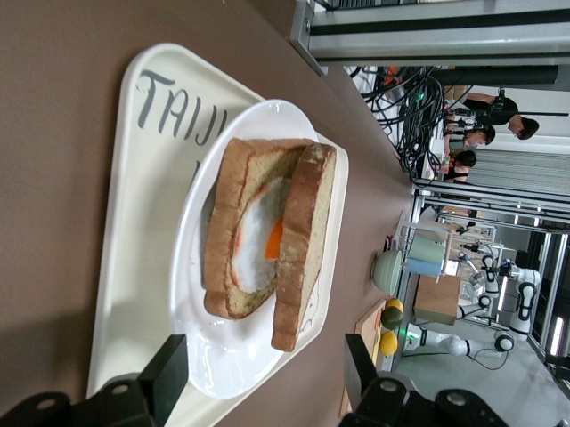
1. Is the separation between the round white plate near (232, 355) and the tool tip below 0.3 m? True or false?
true
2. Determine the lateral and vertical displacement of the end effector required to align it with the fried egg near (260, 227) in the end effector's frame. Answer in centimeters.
0.9 cm to the left and 4.9 cm up
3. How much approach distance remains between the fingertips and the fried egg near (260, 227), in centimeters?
7.6 cm
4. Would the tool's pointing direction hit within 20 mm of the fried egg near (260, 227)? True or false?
false
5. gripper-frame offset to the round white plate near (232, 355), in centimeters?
3.4 cm to the left, 5.8 cm down and 10.6 cm forward
